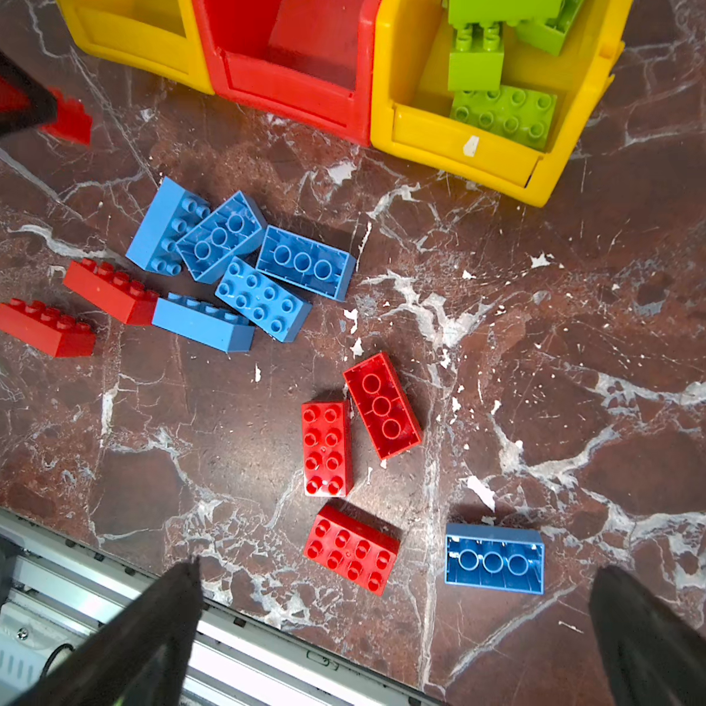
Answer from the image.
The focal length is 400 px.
Prompt: An arrow drawn on the photo from the blue brick at pixel [493, 555] to the red lego at pixel [347, 545] points which way horizontally, right or left? Return JSON.
Response: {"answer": "left"}

Prompt: To put a marker next to the blue brick at pixel [493, 555] on the side farthest from the red lego at pixel [347, 545], should it go on the left or right of the blue brick at pixel [493, 555] in the photo? Return JSON.
Response: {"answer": "right"}

